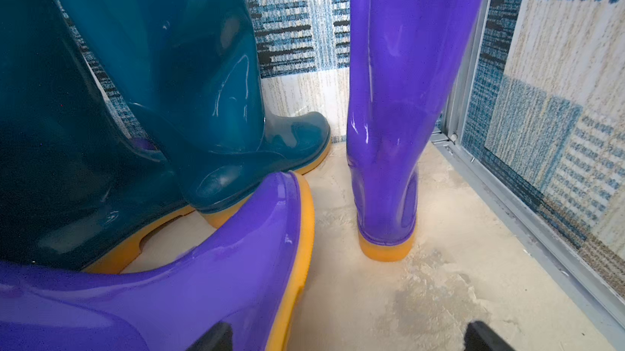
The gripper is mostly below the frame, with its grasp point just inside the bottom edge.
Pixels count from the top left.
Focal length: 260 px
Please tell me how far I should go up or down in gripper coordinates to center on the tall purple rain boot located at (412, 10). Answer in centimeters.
11.0 up
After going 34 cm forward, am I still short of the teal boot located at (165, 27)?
no
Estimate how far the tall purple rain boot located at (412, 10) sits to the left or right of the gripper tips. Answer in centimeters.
3.2 right
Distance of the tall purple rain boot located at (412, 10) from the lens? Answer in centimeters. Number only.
13.5
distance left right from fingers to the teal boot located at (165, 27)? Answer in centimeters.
14.6 left
